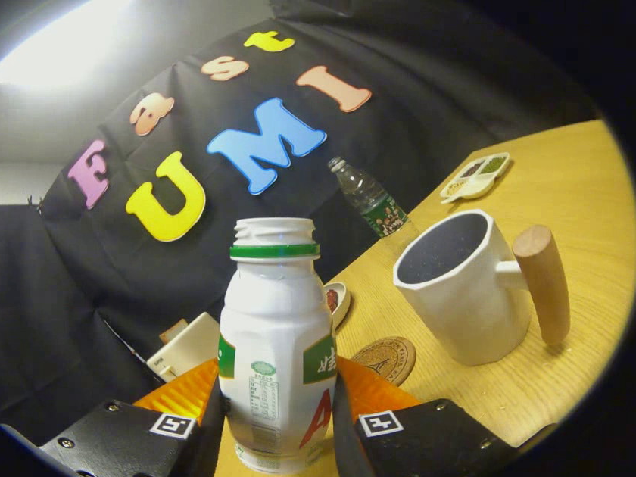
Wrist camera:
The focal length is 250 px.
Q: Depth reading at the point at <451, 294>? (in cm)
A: 10.1
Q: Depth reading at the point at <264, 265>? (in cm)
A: 9.2
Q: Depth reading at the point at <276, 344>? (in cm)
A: 8.3
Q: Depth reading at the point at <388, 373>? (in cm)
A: 16.1
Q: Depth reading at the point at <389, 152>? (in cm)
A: 77.8
